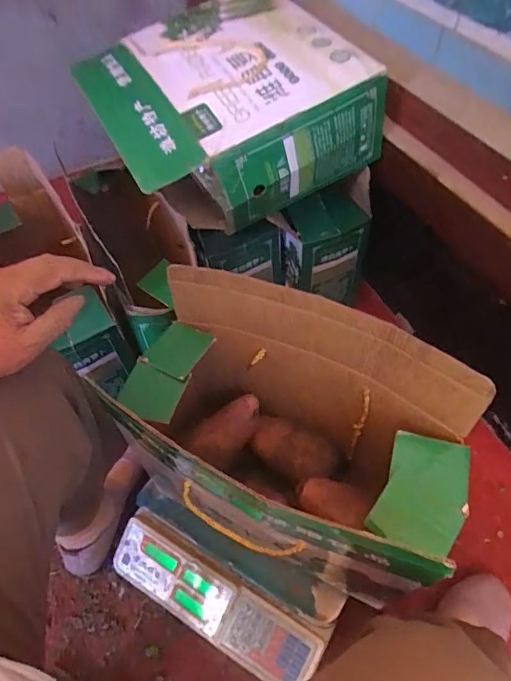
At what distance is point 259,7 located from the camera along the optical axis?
2.175 ft

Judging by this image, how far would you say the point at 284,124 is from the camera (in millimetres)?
574

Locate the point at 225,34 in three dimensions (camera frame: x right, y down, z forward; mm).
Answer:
(-40, -408, 628)

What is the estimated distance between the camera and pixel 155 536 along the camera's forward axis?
69.0cm

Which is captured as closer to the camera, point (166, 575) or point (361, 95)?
point (361, 95)

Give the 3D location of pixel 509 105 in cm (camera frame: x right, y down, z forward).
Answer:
(30.8, -28.5, 57.3)

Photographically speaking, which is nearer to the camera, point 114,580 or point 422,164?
point 422,164

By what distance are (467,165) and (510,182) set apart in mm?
66

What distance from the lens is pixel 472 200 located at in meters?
0.614

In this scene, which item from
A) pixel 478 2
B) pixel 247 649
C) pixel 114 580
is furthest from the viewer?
pixel 114 580

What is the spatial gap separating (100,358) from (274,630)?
45.1 centimetres

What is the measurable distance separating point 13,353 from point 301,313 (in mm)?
270

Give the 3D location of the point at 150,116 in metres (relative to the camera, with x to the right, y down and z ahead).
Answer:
(-0.132, -0.283, 0.597)

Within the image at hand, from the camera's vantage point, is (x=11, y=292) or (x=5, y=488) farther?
(x=5, y=488)

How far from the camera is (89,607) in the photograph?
704mm

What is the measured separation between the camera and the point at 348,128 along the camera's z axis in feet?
2.053

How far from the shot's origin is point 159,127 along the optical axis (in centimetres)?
58.0

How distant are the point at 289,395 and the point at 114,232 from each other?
56.0cm

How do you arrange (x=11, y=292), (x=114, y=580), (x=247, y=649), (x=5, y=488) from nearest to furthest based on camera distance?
(x=11, y=292), (x=5, y=488), (x=247, y=649), (x=114, y=580)

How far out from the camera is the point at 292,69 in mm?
597

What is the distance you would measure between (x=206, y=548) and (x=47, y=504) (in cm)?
32.5

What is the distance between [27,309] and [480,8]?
23.87 inches

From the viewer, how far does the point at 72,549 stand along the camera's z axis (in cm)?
66.7
